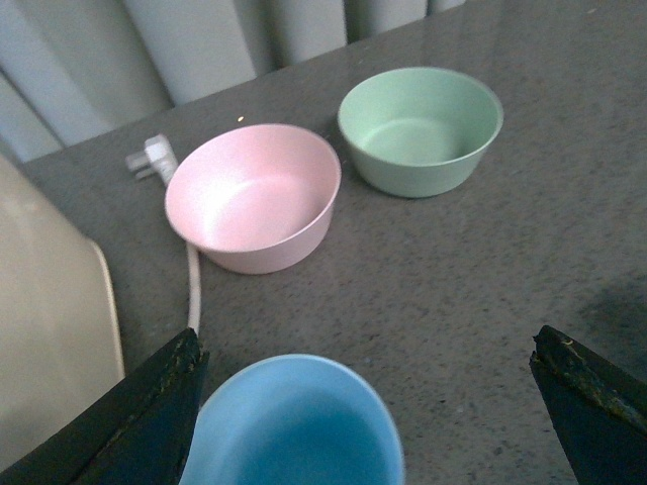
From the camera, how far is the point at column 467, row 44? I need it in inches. I'd say 16.9 in.
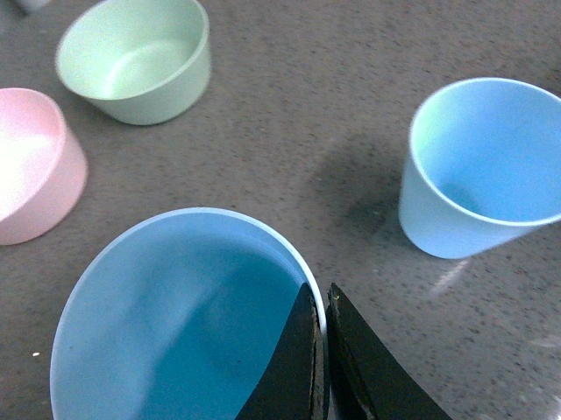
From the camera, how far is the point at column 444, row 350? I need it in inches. I'd say 7.6 in.
